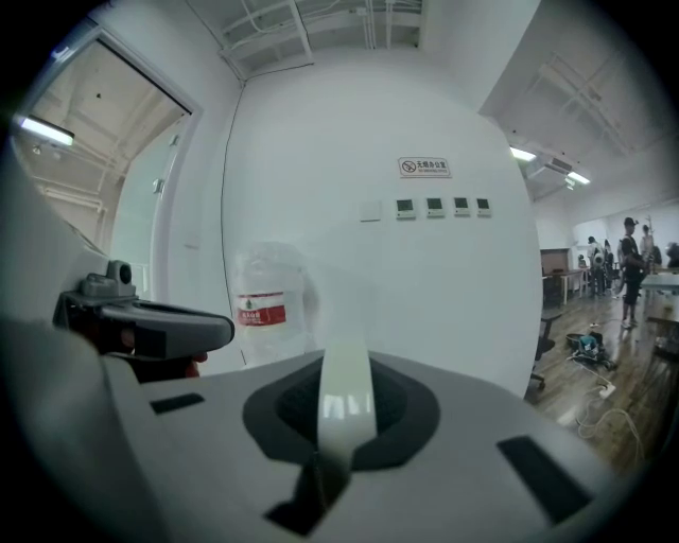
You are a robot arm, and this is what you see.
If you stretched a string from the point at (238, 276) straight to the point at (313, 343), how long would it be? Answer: About 16.9 in
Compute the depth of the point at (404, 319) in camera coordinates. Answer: About 24.5 in
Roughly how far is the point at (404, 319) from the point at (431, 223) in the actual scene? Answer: About 16.7 in
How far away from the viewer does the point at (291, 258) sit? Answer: About 19.3 in
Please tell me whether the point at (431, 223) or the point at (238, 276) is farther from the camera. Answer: The point at (431, 223)
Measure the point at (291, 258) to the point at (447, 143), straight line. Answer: About 36.8 in
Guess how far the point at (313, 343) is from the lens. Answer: About 26.5 in
